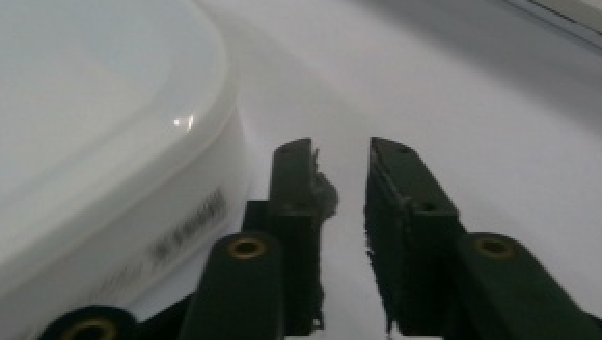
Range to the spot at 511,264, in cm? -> 6.8 centimetres.
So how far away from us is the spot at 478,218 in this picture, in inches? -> 6.1 inches.
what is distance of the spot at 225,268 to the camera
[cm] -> 6.7 centimetres.
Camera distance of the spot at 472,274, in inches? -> 2.6 inches.
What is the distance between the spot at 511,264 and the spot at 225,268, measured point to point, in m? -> 0.043 metres.
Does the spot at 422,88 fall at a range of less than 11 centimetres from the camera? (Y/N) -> N.
